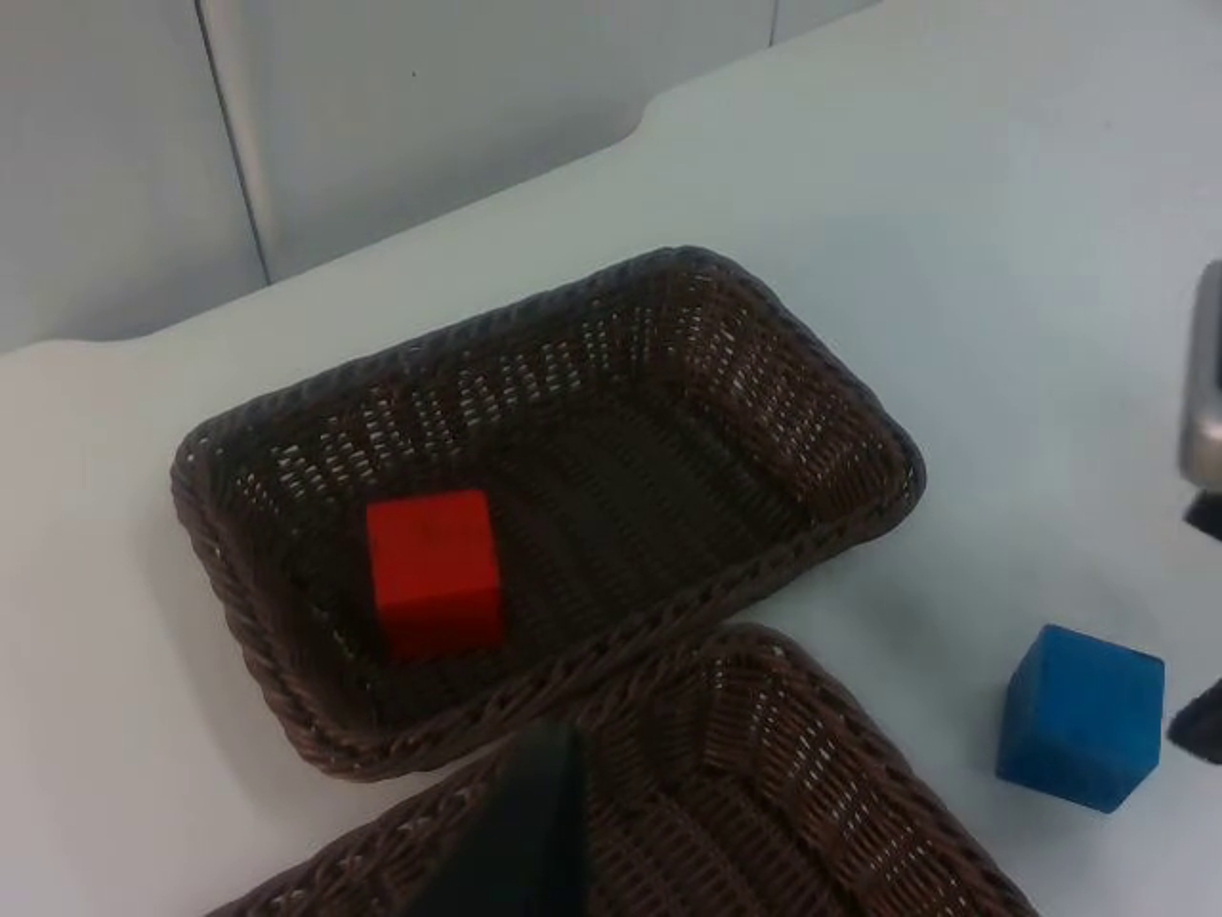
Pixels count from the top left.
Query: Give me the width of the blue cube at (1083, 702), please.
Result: about 0.063 metres
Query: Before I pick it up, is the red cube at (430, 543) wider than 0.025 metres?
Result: yes
